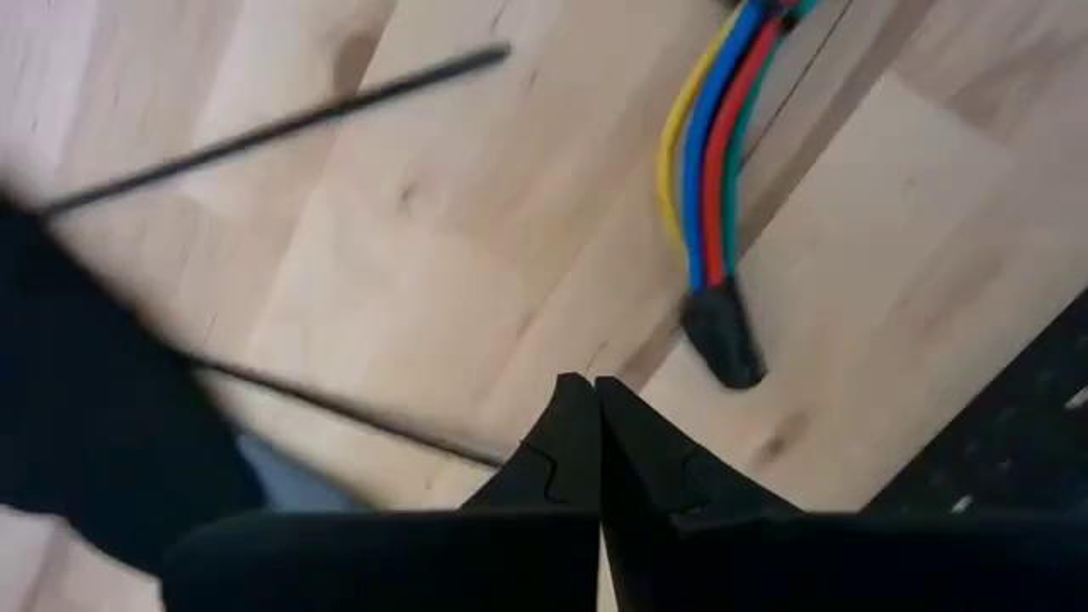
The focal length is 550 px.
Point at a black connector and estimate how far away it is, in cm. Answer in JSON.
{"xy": [716, 315], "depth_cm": 17.1}
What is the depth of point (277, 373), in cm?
20.6
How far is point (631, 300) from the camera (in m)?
0.180
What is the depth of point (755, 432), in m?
0.188
